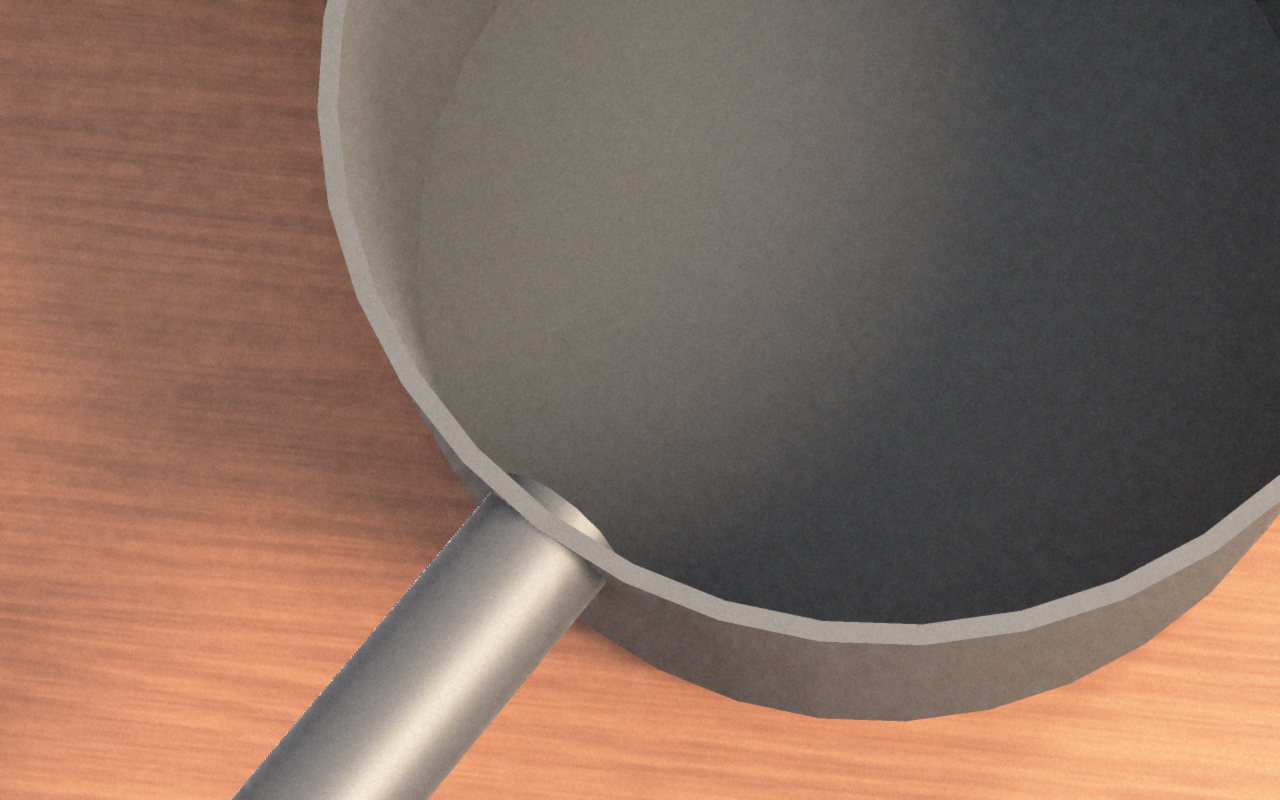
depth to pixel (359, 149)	56.4 centimetres
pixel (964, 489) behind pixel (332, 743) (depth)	10.5 centimetres
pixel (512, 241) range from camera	63.1 centimetres
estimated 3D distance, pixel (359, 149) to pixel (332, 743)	10.1 centimetres
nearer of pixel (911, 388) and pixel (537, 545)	pixel (537, 545)
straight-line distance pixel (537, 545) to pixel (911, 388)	11.6 centimetres
